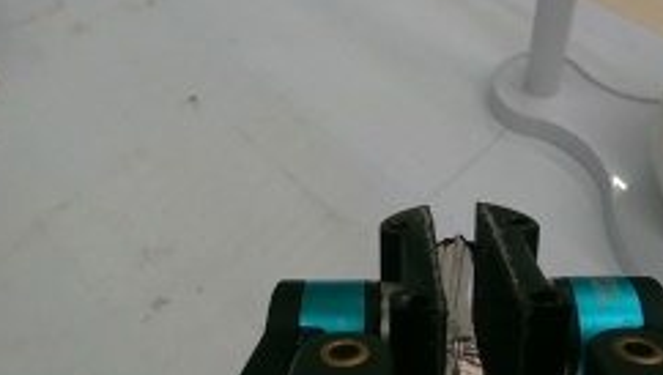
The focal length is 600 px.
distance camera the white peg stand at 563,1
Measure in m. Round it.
0.30

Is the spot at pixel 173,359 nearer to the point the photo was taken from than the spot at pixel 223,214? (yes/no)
yes

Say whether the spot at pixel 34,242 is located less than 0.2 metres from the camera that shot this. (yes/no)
no

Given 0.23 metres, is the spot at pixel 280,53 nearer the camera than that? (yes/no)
no

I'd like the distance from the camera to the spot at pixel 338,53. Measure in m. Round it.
0.41

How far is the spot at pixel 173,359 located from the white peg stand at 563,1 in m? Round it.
0.26

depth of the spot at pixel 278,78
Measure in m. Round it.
0.40

